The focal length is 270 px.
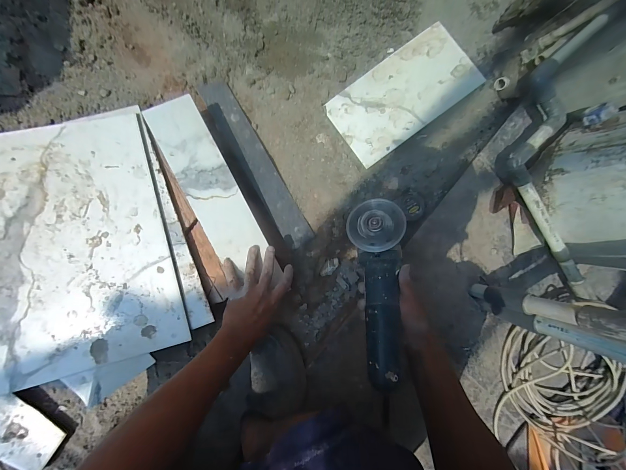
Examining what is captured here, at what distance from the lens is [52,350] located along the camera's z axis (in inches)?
17.12

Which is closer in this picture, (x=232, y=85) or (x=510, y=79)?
(x=232, y=85)

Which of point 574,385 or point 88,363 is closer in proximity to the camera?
point 88,363

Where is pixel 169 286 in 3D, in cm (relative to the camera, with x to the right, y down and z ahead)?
(-24.4, 8.8, 46.9)

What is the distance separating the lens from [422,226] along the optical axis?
61.2 centimetres

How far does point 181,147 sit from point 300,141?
241 mm

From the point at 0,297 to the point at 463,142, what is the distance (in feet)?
3.114

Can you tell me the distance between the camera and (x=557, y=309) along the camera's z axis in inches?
18.42

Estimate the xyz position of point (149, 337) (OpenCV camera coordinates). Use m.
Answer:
(-0.273, 0.171, 0.459)

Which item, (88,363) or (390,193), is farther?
(390,193)

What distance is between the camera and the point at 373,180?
0.626 m

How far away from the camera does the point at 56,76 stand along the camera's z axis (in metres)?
0.549

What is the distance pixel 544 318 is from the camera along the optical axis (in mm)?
496

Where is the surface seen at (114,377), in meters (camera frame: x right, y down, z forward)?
(-0.330, 0.237, 0.457)

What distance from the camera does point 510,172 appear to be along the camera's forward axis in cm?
59.0

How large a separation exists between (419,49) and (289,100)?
0.292m

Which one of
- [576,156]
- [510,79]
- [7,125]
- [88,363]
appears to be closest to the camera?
[88,363]

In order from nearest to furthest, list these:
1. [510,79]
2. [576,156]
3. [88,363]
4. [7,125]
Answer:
[88,363] → [7,125] → [576,156] → [510,79]

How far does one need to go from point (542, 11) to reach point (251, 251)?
3.278 ft

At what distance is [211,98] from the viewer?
0.579 m

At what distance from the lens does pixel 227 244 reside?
0.498 m

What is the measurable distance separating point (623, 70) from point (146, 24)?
1.005 metres

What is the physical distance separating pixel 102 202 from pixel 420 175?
25.81 inches
